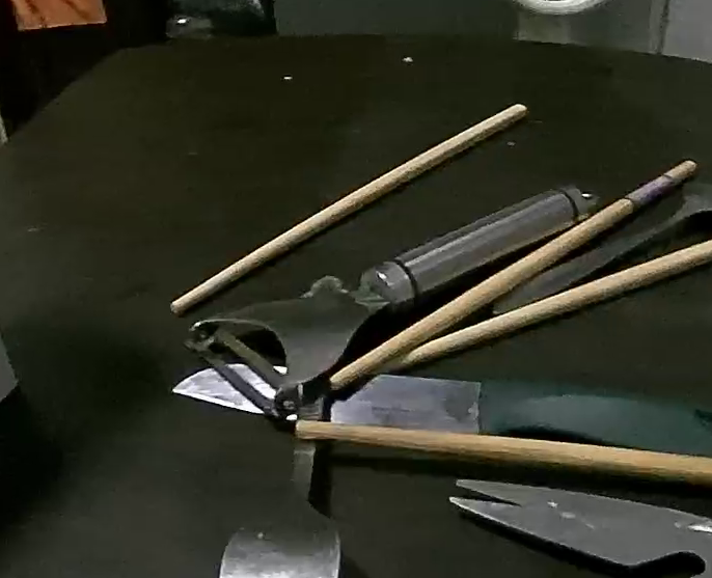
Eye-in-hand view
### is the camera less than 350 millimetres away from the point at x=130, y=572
yes

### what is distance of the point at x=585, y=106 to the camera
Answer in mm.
458

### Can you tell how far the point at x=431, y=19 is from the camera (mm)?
1168

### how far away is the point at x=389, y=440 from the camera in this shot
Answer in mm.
216

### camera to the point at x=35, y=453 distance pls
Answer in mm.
227

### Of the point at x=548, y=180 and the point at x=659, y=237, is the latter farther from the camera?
no

